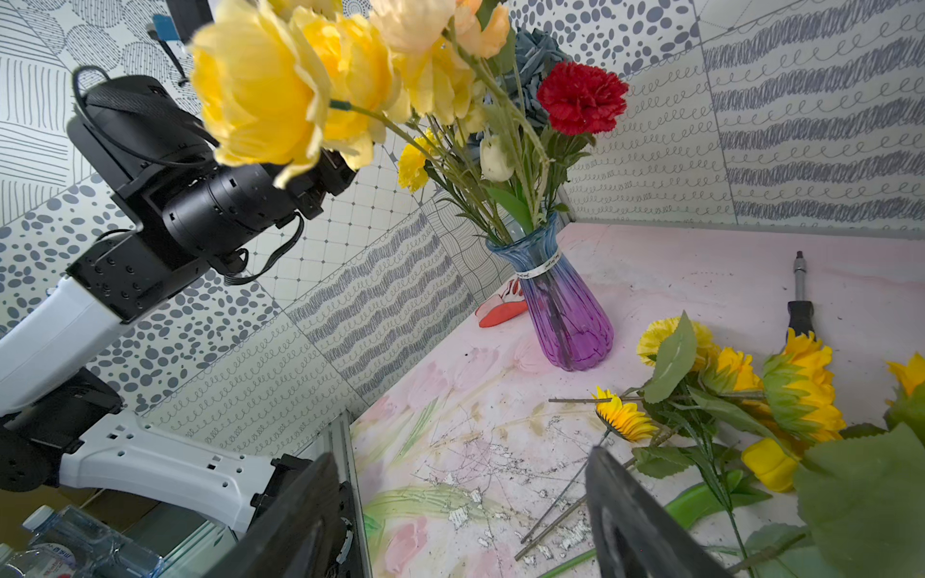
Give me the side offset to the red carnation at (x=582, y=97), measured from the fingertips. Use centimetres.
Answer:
Approximately 9.8 centimetres right.
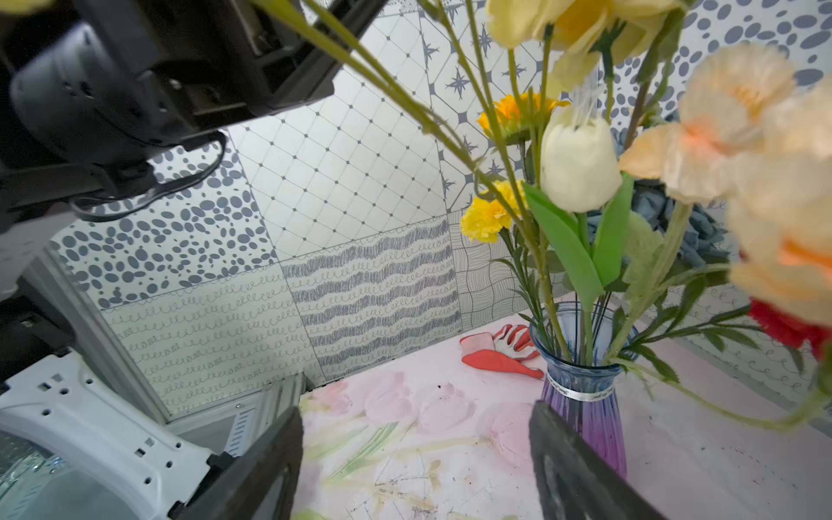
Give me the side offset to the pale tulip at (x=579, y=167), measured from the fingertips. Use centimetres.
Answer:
Approximately 8.4 centimetres right.
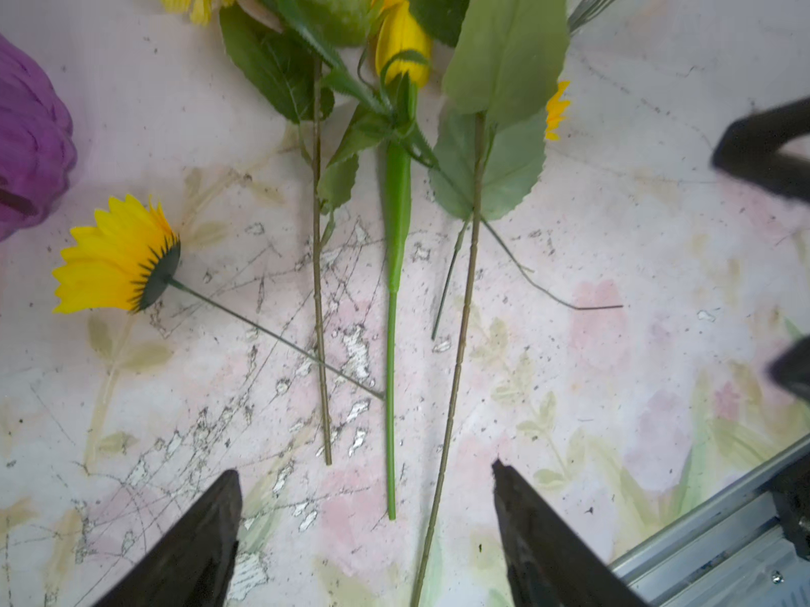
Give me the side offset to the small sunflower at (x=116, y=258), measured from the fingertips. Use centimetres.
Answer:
Approximately 12.1 centimetres left.
